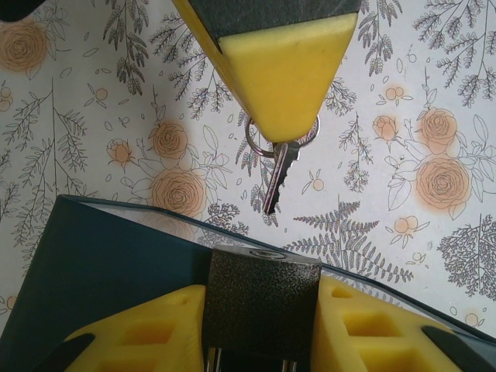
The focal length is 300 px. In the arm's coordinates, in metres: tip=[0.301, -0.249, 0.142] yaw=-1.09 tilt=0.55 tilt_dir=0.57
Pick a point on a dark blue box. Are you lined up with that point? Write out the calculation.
Dark blue box: at (101, 264)
Where the gripper would land: (256, 296)
Error right in the picture ≈ -0.051 m
Error up in the picture ≈ 0.010 m
Picture right, in the arm's axes = (cos(yaw), sin(yaw)) = (cos(-1.09), sin(-1.09)) = (0.462, -0.887)
Picture up, in the arm's axes = (-sin(yaw), cos(yaw)) = (0.887, 0.462)
Move = error right · picture right + error up · picture up = -0.051 · (0.462, -0.887) + 0.010 · (0.887, 0.462) = (-0.015, 0.050) m
New position = tip + move = (0.301, -0.249) + (-0.015, 0.050) = (0.286, -0.199) m
Distance to move = √((-0.015)² + 0.050²) = 0.052 m
Lined up (within 0.02 m)? 0.052 ≥ 0.02, so no
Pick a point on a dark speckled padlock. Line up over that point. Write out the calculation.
Dark speckled padlock: at (263, 306)
Where the gripper would land: (256, 296)
Error right in the picture ≈ 0.002 m
Error up in the picture ≈ 0.000 m
Picture right, in the arm's axes = (cos(yaw), sin(yaw)) = (cos(-1.09), sin(-1.09)) = (0.462, -0.887)
Picture up, in the arm's axes = (-sin(yaw), cos(yaw)) = (0.887, 0.462)
Move = error right · picture right + error up · picture up = 0.002 · (0.462, -0.887) + 0.000 · (0.887, 0.462) = (0.001, -0.002) m
New position = tip + move = (0.301, -0.249) + (0.001, -0.002) = (0.302, -0.251) m
Distance to move = √(0.001² + (-0.002)²) = 0.002 m
Already lined up (within 0.02 m)? 0.002 < 0.02, so yes
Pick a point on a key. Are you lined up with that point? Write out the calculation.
Key: at (276, 177)
Where the gripper would land: (256, 296)
Error right in the picture ≈ 0.006 m
Error up in the picture ≈ 0.038 m
Picture right, in the arm's axes = (cos(yaw), sin(yaw)) = (cos(-1.09), sin(-1.09)) = (0.462, -0.887)
Picture up, in the arm's axes = (-sin(yaw), cos(yaw)) = (0.887, 0.462)
Move = error right · picture right + error up · picture up = 0.006 · (0.462, -0.887) + 0.038 · (0.887, 0.462) = (0.036, 0.012) m
New position = tip + move = (0.301, -0.249) + (0.036, 0.012) = (0.337, -0.237) m
Distance to move = √(0.036² + 0.012²) = 0.038 m
Lined up (within 0.02 m)? 0.038 ≥ 0.02, so no
